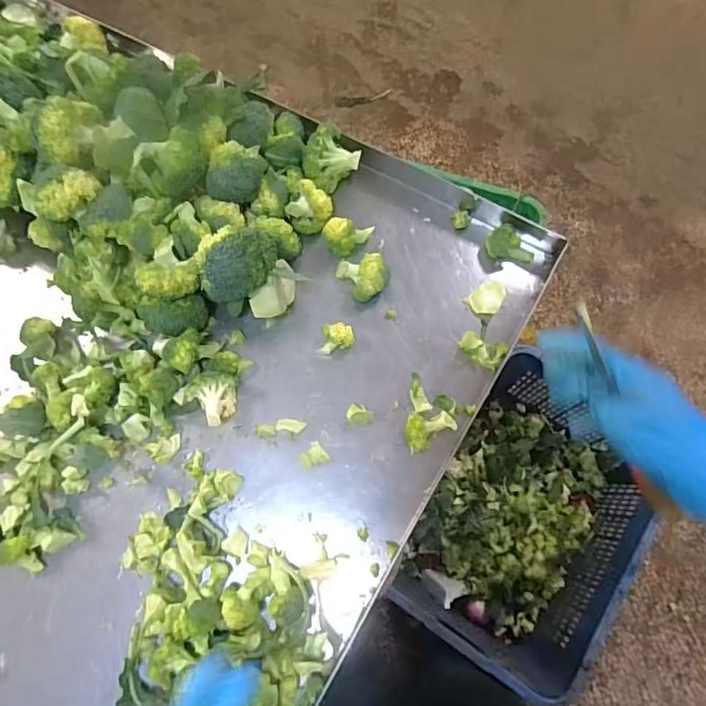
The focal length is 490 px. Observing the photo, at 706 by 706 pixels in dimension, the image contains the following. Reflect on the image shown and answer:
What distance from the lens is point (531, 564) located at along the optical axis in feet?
3.557

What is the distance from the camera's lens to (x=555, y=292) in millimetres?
1353

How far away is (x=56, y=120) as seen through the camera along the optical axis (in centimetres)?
43.7

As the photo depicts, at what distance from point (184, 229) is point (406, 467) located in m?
0.307

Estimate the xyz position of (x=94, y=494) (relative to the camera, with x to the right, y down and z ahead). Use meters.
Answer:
(-0.251, 0.138, 0.479)

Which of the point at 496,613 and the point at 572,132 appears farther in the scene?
the point at 572,132

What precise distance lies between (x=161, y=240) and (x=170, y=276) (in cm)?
3.7

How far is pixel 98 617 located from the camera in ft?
1.458

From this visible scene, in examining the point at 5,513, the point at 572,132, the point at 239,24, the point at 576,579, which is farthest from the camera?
the point at 239,24

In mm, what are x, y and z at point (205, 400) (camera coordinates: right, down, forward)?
(-142, 46, 473)

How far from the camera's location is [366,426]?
1.589 feet

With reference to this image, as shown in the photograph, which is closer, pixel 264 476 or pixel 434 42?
pixel 264 476

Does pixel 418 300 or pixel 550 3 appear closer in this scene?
pixel 418 300

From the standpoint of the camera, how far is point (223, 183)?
1.555ft

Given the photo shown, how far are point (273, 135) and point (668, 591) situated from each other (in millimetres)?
1290

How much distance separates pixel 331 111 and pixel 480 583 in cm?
142.4

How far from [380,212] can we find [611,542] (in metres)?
0.878

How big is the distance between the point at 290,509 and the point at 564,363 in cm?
28.2

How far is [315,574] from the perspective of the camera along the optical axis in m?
0.437

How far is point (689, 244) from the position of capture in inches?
54.89

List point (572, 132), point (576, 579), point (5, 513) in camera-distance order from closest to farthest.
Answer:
point (5, 513) → point (576, 579) → point (572, 132)

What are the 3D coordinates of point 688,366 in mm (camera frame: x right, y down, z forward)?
(870, 36, 1269)

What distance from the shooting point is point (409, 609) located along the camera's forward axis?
0.911 m
